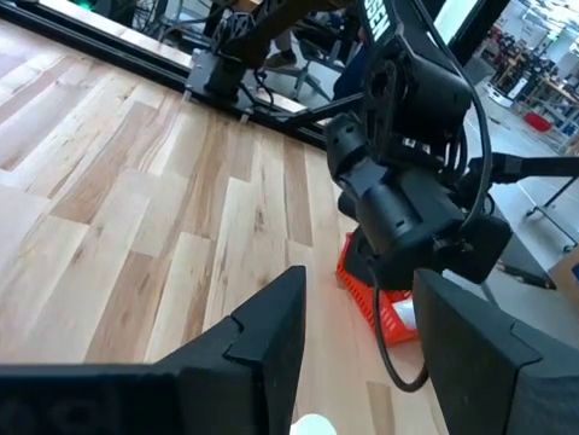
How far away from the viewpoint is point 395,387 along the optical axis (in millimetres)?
429

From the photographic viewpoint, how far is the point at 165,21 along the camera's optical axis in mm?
2719

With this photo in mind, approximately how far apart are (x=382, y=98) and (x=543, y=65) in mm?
5348

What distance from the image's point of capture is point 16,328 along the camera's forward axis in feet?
1.068

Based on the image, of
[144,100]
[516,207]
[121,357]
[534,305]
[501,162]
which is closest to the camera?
[121,357]

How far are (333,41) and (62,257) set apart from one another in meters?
2.460

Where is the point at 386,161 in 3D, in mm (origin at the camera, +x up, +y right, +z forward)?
(40, 69, 271)

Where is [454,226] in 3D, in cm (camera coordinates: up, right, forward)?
(-0.6, 11.0, 25.1)

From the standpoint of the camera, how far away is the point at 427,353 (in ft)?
0.299

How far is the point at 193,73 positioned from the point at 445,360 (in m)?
0.759

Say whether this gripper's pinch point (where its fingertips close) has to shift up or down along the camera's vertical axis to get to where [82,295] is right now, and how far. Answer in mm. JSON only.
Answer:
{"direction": "down", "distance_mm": 49}

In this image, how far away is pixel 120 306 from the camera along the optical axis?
14.69 inches

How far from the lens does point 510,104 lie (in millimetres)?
4659

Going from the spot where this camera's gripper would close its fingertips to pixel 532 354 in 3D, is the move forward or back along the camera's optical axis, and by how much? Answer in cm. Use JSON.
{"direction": "back", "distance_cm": 5.0}

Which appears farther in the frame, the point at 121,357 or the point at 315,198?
the point at 315,198

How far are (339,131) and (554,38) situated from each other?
211.56 inches

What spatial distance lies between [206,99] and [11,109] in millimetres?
298

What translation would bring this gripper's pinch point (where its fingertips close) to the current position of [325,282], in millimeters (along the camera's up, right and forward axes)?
(-64, 26, 402)

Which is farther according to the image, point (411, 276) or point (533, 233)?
point (533, 233)

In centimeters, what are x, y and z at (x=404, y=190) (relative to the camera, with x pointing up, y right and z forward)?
(1.9, 8.3, 27.3)

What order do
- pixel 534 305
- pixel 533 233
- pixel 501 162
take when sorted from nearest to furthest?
pixel 501 162
pixel 534 305
pixel 533 233

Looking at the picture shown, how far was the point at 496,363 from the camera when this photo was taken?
0.061 metres

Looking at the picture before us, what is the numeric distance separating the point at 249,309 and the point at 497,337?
46mm

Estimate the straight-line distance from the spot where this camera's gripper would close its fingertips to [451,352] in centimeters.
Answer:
3.4

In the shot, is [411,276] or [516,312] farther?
[516,312]

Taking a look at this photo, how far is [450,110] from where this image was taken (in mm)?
274

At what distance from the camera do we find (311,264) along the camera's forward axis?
20.73 inches
